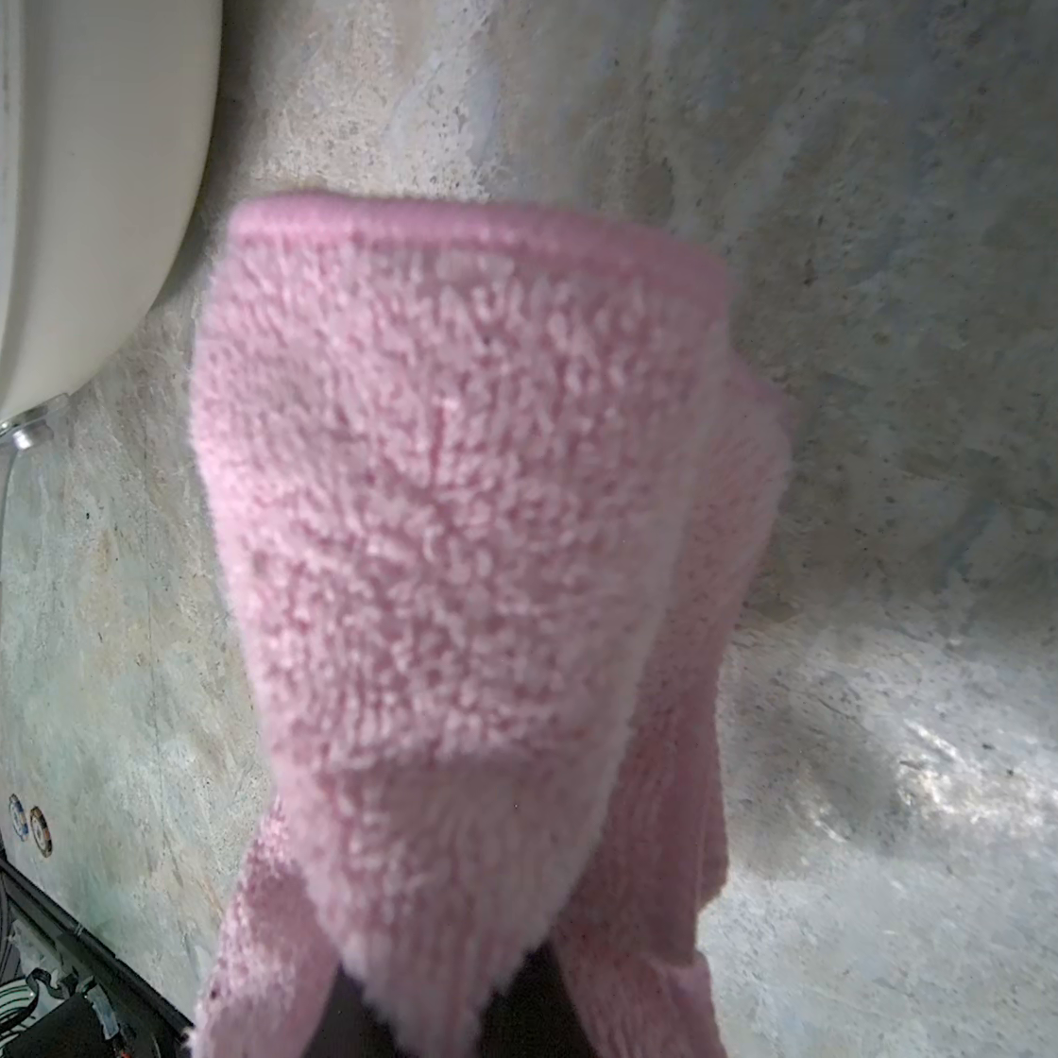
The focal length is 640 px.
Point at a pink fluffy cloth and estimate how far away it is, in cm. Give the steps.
Position in the image: (493, 434)
Edge pixels: (488, 1001), (490, 207)
Size in pixels = √((490 - 488)² + (1001 - 207)²) = 794 px
Physical size ≈ 7.2 cm
Depth = focal length · physical size / size in pixels = 640 · 7.2 / 794 = 5.8 cm
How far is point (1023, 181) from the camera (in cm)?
9.8
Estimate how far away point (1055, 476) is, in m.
0.101
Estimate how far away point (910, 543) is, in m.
0.115
